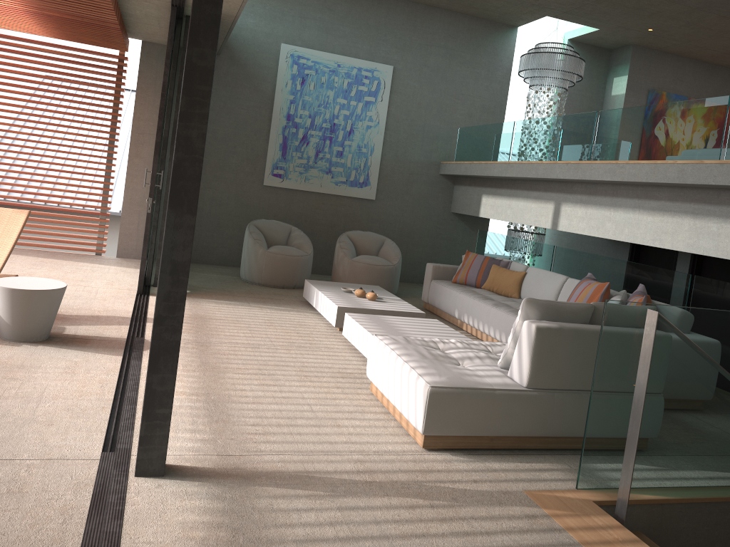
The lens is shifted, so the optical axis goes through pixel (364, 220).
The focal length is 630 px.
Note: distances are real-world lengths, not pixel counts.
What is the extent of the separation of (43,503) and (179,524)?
548mm

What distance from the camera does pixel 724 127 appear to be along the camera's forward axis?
205 inches

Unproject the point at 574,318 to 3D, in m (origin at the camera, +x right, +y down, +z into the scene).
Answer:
(1.24, 0.58, 3.72)

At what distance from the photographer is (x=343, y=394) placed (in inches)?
164

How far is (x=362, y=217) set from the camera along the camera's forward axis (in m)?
9.65

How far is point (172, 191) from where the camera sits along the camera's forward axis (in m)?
2.65

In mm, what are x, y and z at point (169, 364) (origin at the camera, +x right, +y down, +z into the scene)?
(-842, 618, 2710)

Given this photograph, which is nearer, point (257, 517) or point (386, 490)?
point (257, 517)

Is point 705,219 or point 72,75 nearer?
point 705,219

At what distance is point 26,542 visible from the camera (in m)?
2.19

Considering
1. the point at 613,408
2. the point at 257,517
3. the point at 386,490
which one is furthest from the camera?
the point at 613,408

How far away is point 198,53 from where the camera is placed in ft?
8.64

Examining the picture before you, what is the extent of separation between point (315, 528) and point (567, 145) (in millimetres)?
5736

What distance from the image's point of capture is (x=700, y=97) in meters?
10.8

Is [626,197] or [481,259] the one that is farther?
[481,259]

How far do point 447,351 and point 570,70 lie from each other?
6764 mm

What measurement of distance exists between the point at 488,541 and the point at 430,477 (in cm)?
55

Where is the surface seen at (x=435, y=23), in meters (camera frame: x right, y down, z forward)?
(1.10, -3.04, 9.73)

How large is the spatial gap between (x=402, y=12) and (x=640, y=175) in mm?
5082

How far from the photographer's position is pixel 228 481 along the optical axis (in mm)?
2777

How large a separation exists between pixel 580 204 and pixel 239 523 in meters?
5.55

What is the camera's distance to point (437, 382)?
3417 millimetres

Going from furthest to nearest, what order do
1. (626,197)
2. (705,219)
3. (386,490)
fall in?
(626,197) > (705,219) > (386,490)
